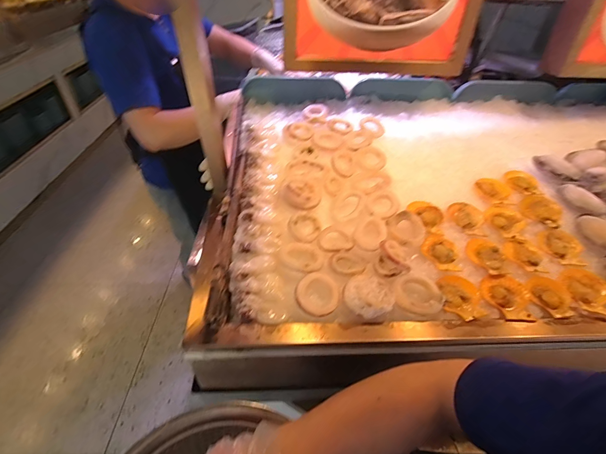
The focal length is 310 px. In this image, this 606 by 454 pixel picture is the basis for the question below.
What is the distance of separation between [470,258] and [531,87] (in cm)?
55.3

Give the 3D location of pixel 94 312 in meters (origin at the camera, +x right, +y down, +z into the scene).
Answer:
(-1.154, 0.475, 1.741)

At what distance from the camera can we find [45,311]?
1.732 meters

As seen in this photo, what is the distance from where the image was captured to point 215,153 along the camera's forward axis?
53.0 centimetres

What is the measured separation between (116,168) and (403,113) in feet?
7.843

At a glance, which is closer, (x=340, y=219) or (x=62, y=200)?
(x=340, y=219)

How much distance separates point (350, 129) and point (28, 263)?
2.102 metres

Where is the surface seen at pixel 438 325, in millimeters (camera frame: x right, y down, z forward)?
(188, 136, 435)

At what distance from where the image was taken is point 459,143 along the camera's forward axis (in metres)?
0.676

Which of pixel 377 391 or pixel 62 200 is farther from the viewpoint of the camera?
pixel 62 200

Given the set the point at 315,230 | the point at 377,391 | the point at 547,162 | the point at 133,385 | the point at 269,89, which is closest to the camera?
the point at 377,391

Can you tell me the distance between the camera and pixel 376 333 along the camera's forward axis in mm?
423

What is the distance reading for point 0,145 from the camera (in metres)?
2.038

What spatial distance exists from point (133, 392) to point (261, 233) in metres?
1.267

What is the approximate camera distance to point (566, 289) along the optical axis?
474mm

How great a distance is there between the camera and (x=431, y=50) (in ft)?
1.955

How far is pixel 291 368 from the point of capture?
1.689 feet

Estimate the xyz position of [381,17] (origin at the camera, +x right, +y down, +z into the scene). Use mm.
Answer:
(140, -372, 558)

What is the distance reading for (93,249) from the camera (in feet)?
6.699

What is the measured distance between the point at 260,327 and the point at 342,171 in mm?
323

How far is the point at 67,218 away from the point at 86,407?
1.268 metres

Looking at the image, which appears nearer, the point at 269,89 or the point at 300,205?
the point at 300,205

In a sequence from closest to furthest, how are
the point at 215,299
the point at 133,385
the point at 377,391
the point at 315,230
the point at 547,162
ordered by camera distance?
the point at 377,391
the point at 215,299
the point at 315,230
the point at 547,162
the point at 133,385
